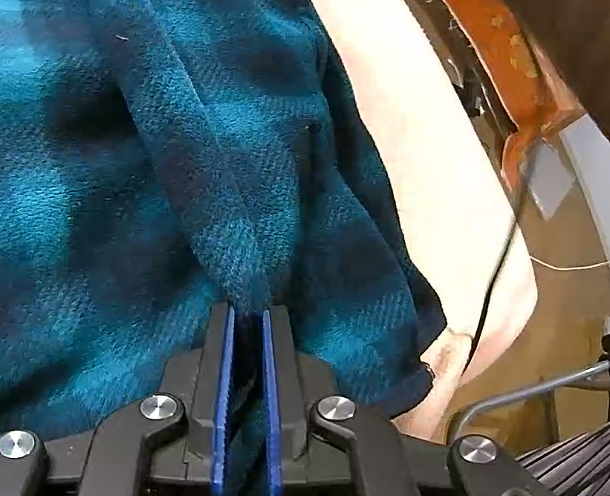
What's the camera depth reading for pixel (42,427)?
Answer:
It's about 0.112 m away.
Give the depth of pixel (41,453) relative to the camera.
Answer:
About 0.065 m from the camera.
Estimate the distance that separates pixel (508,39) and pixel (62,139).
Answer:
Straight line: 1.799 m.
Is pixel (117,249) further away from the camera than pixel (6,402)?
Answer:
Yes.
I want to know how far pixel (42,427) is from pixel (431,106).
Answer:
Approximately 0.386 m.
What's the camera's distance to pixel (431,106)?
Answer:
0.395 m, roughly.
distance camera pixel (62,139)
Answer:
Estimated at 0.145 m.
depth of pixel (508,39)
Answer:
I'd estimate 1.523 m.
